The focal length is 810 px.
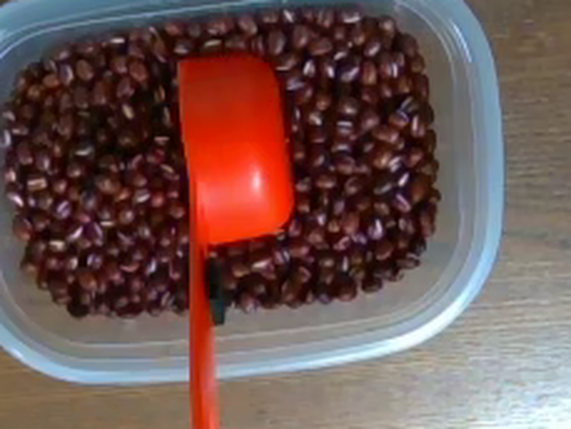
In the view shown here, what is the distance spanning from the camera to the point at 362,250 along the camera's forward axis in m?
0.260

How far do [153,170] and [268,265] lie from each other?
1.84 inches

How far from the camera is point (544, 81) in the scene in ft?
1.002

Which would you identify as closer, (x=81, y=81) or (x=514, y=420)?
(x=81, y=81)

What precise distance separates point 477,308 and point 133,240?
0.142 meters

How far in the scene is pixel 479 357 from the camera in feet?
1.064

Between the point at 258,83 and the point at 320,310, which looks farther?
the point at 320,310

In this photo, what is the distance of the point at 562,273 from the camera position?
319 mm

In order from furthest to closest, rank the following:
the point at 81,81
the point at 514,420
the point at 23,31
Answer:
1. the point at 514,420
2. the point at 81,81
3. the point at 23,31

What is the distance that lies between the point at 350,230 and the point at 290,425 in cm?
10.7

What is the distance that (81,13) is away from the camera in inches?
8.90

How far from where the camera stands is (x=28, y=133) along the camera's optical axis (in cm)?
24.7

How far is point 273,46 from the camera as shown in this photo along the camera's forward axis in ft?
0.811

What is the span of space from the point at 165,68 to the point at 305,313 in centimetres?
8.8

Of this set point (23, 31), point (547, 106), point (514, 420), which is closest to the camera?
point (23, 31)

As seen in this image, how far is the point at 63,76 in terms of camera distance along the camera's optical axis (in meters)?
0.245

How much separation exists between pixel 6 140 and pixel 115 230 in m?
0.043

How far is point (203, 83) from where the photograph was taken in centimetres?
23.8

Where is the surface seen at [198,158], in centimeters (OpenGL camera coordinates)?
(-2.5, 1.6, -23.2)

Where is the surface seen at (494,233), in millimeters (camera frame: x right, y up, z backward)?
(60, -6, -241)

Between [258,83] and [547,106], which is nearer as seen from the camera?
[258,83]

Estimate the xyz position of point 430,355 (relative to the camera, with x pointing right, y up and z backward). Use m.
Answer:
(0.057, -0.056, -0.323)
